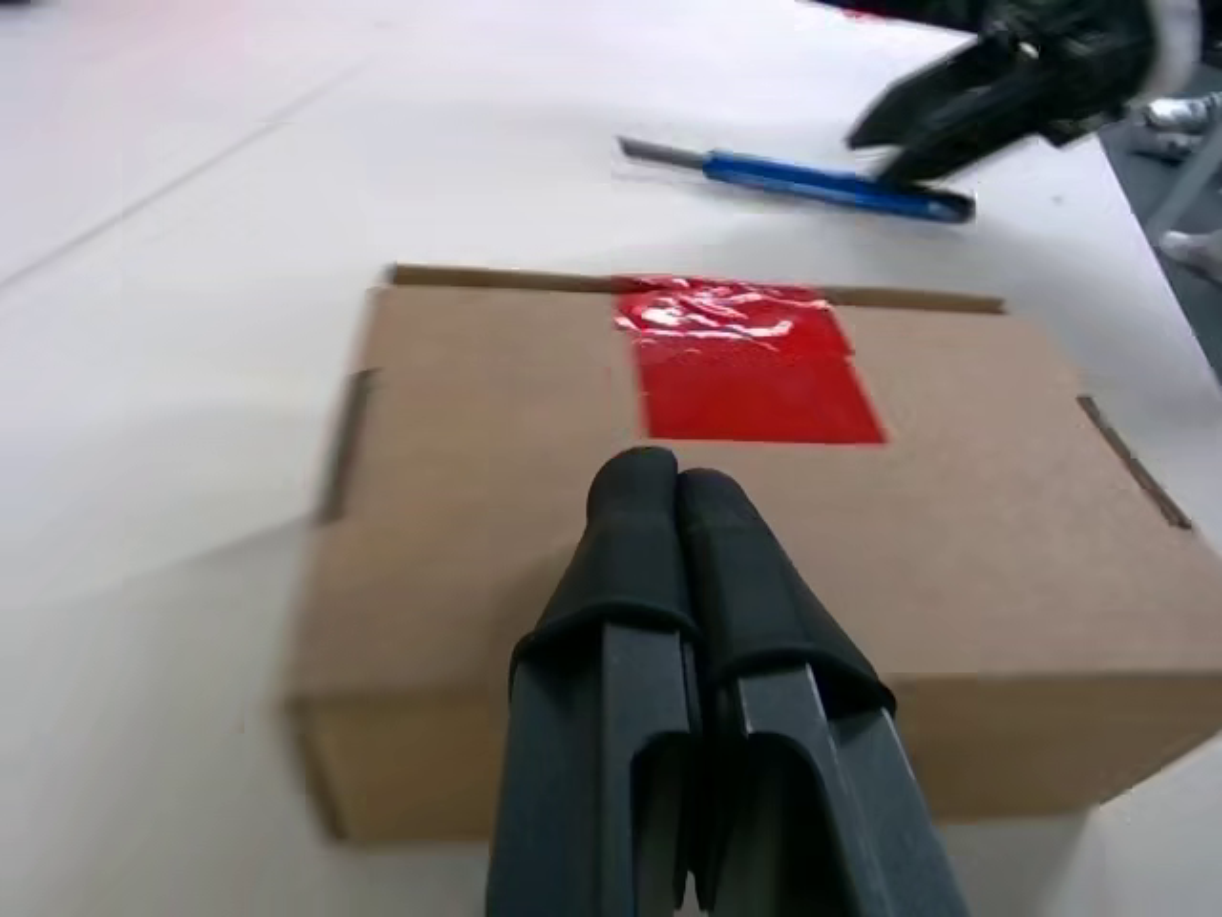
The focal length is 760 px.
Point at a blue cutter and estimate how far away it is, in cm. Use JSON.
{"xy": [846, 190], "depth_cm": 32.5}
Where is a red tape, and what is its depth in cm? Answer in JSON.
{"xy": [739, 362], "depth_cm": 14.4}
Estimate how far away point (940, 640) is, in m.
0.10
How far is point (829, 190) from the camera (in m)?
0.33
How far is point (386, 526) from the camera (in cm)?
10.8
